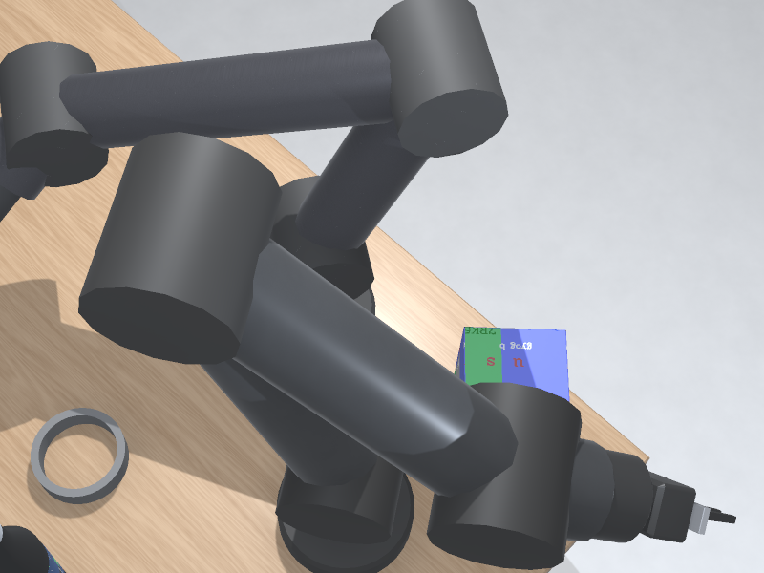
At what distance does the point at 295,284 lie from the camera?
29.79 inches

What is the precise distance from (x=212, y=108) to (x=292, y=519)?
0.36 metres

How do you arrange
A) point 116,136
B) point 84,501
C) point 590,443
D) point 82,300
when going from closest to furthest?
point 82,300, point 590,443, point 116,136, point 84,501

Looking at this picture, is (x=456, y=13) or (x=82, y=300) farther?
(x=456, y=13)

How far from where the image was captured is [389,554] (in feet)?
3.72

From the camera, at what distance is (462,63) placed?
2.936 feet

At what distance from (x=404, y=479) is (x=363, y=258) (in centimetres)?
22.6

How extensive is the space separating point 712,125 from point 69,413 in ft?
4.66

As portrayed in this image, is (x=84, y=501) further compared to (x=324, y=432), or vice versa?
(x=84, y=501)

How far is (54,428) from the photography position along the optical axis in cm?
119.8

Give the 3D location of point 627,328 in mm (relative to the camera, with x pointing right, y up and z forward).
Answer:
(409, -71, 2003)

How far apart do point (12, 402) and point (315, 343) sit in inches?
22.72

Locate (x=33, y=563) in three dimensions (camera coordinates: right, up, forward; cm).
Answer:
(-29.0, -23.1, 100.4)

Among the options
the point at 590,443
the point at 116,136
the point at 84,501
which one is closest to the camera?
the point at 590,443

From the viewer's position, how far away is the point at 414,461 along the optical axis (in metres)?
0.83

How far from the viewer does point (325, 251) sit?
1.08 metres

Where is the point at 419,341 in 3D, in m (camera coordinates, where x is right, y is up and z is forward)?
(0.040, -0.058, 1.272)

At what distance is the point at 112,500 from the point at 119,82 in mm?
422

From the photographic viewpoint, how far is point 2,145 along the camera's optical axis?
3.413 feet

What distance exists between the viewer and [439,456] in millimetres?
827

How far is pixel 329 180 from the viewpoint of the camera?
103.7 cm

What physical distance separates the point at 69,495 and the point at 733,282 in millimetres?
1282
